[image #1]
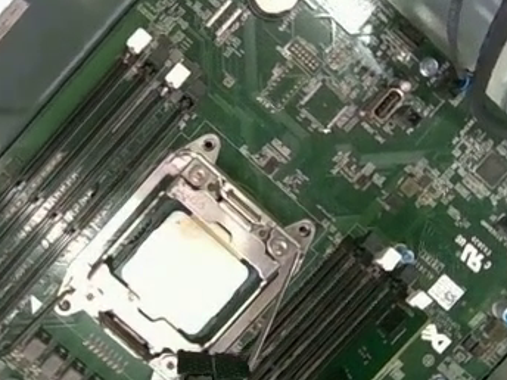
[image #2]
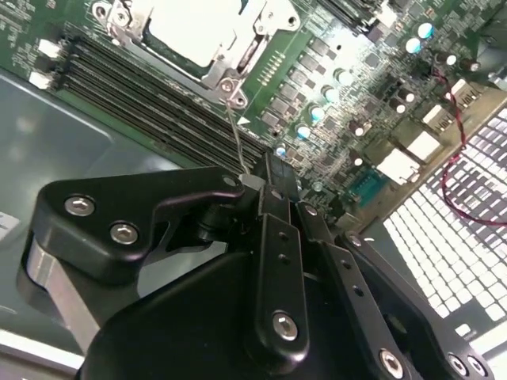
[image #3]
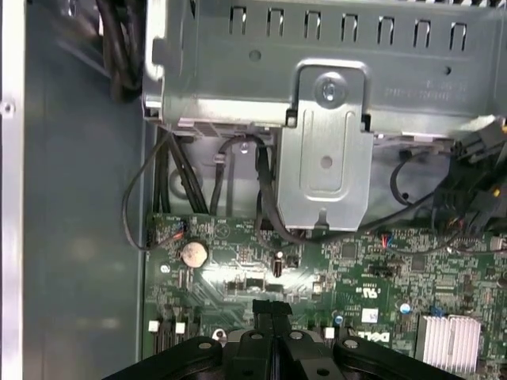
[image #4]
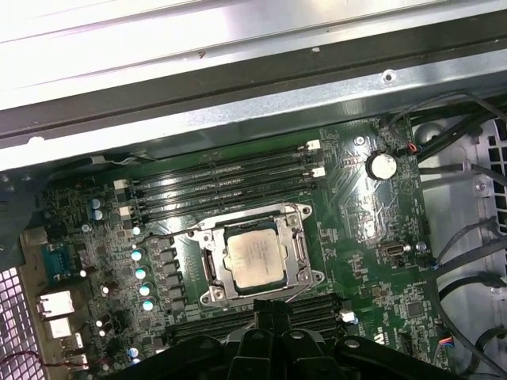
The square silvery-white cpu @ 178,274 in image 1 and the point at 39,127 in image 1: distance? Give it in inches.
3.4 inches
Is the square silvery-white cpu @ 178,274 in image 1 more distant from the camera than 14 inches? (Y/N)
N
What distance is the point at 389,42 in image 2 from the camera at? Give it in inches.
7.4 inches
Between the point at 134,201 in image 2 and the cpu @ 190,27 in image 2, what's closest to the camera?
The point at 134,201 in image 2
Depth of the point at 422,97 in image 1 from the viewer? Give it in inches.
10.4 inches
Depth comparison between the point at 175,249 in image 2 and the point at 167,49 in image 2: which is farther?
The point at 167,49 in image 2
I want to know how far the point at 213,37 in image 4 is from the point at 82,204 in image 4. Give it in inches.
7.1 inches
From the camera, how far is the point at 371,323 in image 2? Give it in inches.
2.9 inches
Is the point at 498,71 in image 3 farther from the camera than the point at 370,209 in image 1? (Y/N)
N
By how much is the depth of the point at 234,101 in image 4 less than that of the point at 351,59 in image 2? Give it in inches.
3.6 inches
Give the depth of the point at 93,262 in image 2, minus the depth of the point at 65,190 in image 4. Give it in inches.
-7.4 inches
